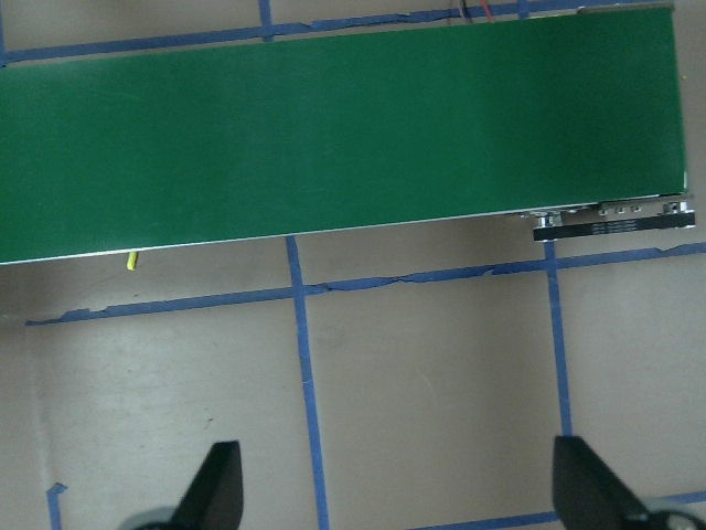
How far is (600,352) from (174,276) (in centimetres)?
40.8

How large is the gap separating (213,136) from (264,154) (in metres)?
0.042

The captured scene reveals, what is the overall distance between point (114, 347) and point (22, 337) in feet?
0.276

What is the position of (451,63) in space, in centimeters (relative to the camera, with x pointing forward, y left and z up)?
(40.3, -7.4, 15.9)

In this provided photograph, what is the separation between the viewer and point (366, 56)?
40.0cm

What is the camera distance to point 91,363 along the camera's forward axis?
1.549 feet

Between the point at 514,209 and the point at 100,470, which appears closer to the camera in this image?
the point at 514,209

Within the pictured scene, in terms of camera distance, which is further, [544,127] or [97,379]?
[97,379]

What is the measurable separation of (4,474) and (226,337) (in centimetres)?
24.5

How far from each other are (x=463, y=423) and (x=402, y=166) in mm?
252

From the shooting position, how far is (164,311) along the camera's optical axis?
1.551ft

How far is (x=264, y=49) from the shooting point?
0.396m

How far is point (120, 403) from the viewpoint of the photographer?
0.475m

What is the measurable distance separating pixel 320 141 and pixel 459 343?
228 millimetres

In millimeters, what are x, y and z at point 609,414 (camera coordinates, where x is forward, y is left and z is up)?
(490, -242, -145)

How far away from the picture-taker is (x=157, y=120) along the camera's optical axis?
15.59 inches

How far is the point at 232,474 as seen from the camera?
5.32 inches

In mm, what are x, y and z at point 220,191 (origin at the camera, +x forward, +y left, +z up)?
(398, 107, 57)

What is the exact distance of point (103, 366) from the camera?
0.473 m

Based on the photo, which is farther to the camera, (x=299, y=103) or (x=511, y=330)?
(x=511, y=330)

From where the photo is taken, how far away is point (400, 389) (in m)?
0.483
